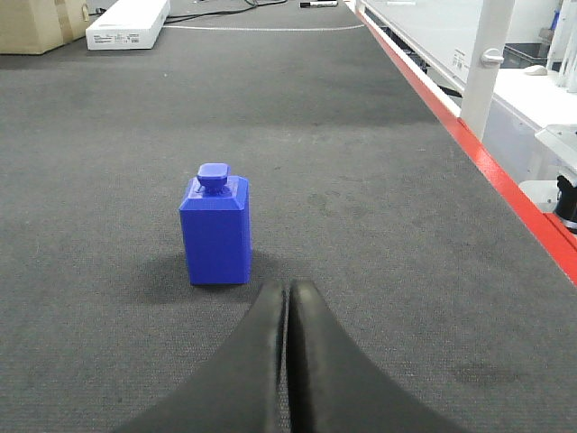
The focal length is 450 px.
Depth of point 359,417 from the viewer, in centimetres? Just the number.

6.5

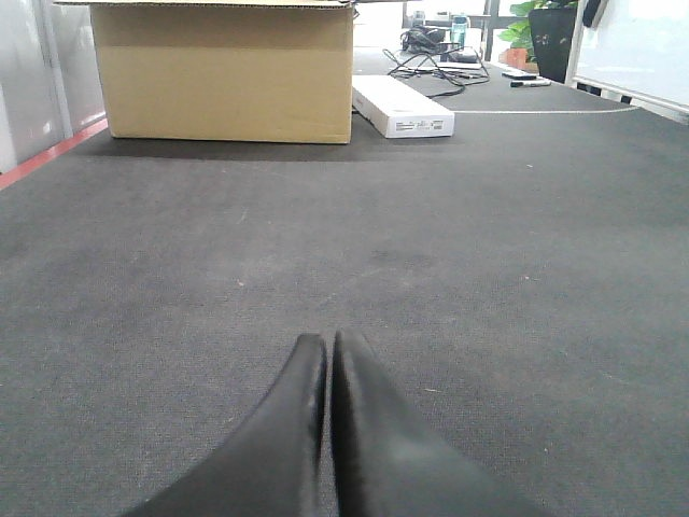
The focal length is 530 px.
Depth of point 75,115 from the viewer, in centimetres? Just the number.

113.3

